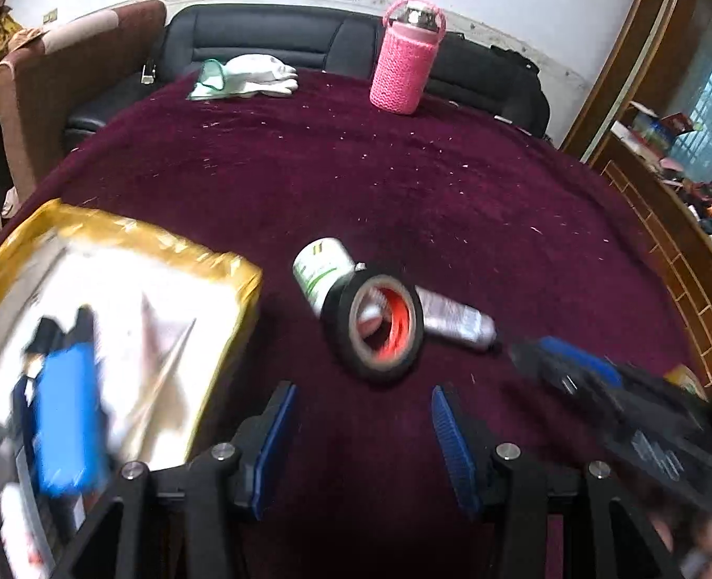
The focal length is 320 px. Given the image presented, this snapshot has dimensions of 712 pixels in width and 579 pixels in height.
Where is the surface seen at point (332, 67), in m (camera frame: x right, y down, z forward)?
(-0.103, -0.925, 1.119)

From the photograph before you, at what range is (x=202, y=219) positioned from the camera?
23.2 cm

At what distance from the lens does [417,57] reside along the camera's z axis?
0.37 meters

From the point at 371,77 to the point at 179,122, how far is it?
112.3 cm

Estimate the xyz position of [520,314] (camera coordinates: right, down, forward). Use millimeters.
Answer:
(135, 19, 240)

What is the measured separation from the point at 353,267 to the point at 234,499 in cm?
13.4

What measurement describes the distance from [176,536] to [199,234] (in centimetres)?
20.1

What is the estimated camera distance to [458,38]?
1113 millimetres

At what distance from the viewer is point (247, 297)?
155 millimetres

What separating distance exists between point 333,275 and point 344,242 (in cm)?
7.1

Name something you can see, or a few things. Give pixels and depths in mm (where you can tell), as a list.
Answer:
- gold-edged tray [159, 243]: 161 mm
- black sofa [275, 38]: 1035 mm
- blue block [67, 417]

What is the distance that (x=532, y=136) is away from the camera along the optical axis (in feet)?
1.82

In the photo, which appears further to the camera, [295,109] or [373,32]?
[373,32]

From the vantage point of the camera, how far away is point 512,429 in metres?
0.18

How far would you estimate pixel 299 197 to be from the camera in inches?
10.60

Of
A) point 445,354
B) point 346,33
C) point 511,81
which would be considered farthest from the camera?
point 511,81

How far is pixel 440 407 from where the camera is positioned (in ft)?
0.34

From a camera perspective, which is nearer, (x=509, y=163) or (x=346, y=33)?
(x=509, y=163)
